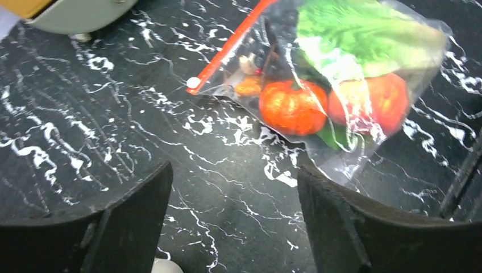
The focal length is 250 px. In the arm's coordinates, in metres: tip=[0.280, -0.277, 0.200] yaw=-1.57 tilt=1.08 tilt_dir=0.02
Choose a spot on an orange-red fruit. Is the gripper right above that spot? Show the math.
Orange-red fruit: at (291, 112)
Where the gripper would land: (241, 181)
Offset right in the image ≈ 0.056 m
Offset up in the image ≈ 0.069 m
Image right, in the arm's axes = (cos(yaw), sin(yaw)) = (cos(-1.57), sin(-1.57)) = (0.001, -1.000)
Image up, in the arm's axes = (-sin(yaw), cos(yaw)) = (1.000, 0.001)
Move = offset right × image right + offset up × image up = 0.056 × (0.001, -1.000) + 0.069 × (1.000, 0.001) = (0.069, -0.056) m
New position = tip + move = (0.280, -0.277) + (0.069, -0.056) = (0.349, -0.333) m
Length of the move = √(0.069² + (-0.056)²) = 0.089 m
Lined up (within 0.02 m)? 0.089 ≥ 0.02, so no
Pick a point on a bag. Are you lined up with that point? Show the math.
Bag: at (327, 65)
Where the gripper would land: (241, 181)
Offset right in the image ≈ 0.091 m
Offset up in the image ≈ 0.114 m
Image right, in the arm's axes = (cos(yaw), sin(yaw)) = (cos(-1.57), sin(-1.57)) = (0.001, -1.000)
Image up, in the arm's axes = (-sin(yaw), cos(yaw)) = (1.000, 0.001)
Move = offset right × image right + offset up × image up = 0.091 × (0.001, -1.000) + 0.114 × (1.000, 0.001) = (0.114, -0.091) m
New position = tip + move = (0.280, -0.277) + (0.114, -0.091) = (0.394, -0.368) m
Length of the move = √(0.114² + (-0.091)²) = 0.146 m
Lined up (within 0.02 m)? 0.146 ≥ 0.02, so no
